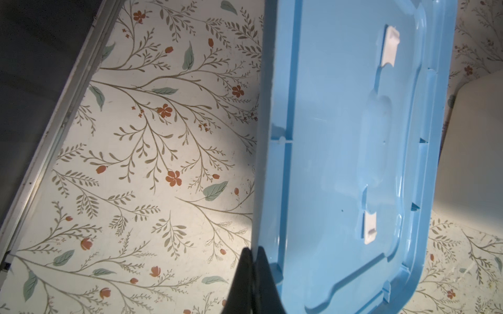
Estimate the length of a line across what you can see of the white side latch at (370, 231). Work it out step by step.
Real span ≈ 2.5 cm
Edges: (370, 213), (370, 242)
Span in pixels = 242 - 213 = 29 px
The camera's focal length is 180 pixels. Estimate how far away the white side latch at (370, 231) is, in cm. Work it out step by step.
Depth = focal length × real span / span in pixels = 180 × 2.5 / 29 = 15.5 cm
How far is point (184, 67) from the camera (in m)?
0.21
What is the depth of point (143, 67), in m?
0.21
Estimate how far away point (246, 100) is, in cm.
22.5
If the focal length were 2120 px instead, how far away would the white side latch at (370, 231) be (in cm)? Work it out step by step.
Depth = focal length × real span / span in pixels = 2120 × 2.5 / 29 = 182.8 cm
